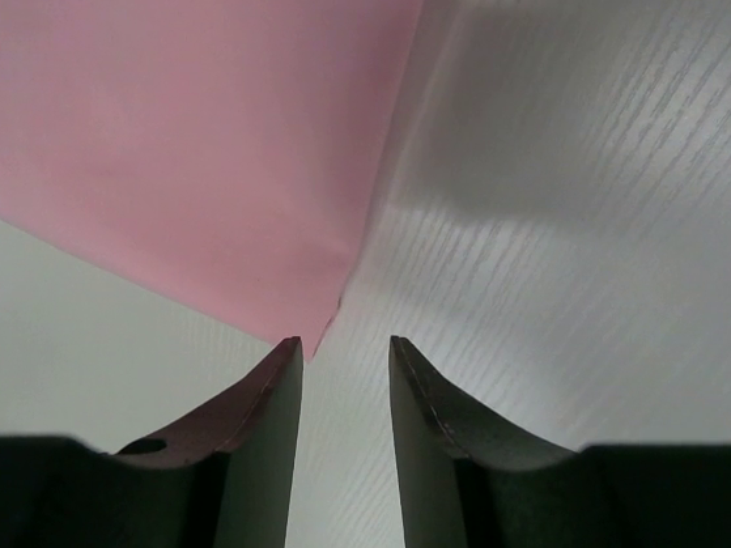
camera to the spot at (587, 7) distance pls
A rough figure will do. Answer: Approximately 14 centimeters.
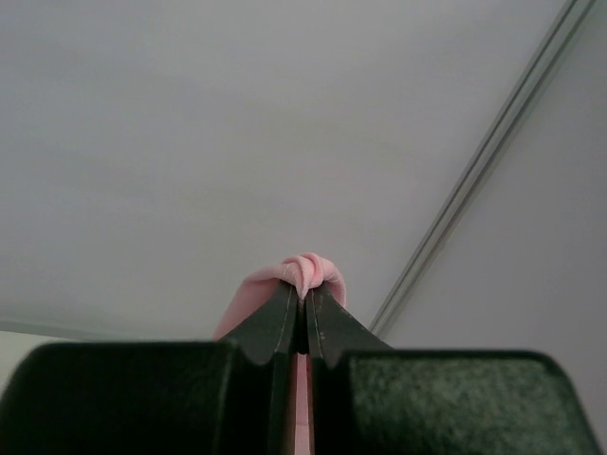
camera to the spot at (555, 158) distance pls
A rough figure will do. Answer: Approximately 51 centimeters.
